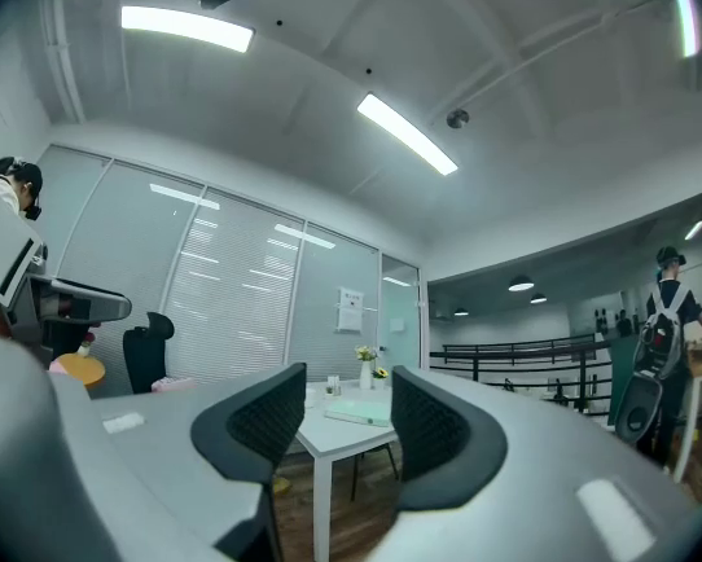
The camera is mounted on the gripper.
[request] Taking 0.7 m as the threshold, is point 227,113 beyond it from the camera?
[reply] Yes
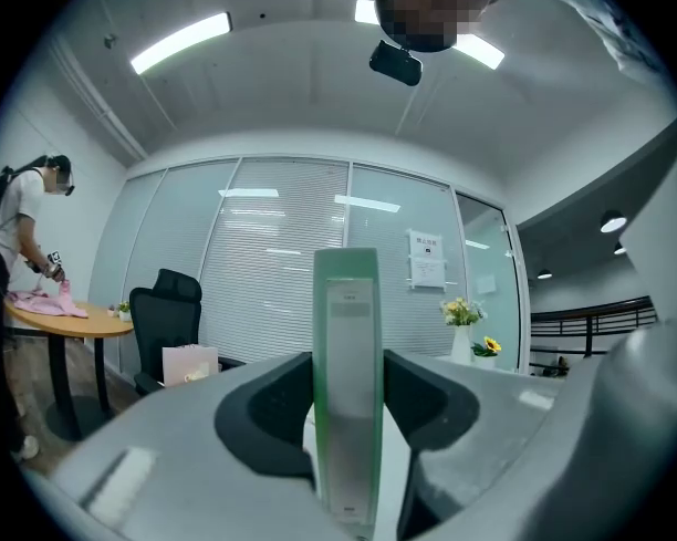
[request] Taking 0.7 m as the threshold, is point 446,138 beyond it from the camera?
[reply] Yes
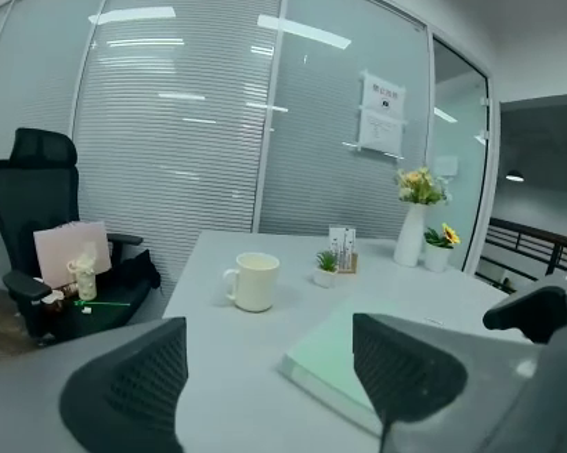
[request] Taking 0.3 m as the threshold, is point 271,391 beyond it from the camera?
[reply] No
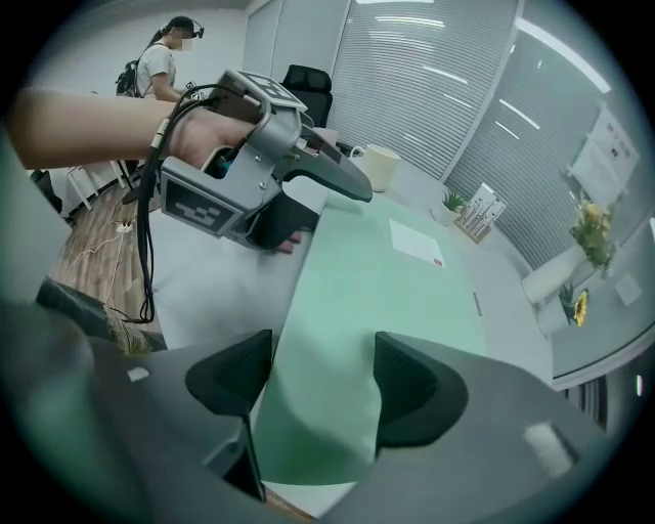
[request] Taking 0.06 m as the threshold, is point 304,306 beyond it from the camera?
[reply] Yes
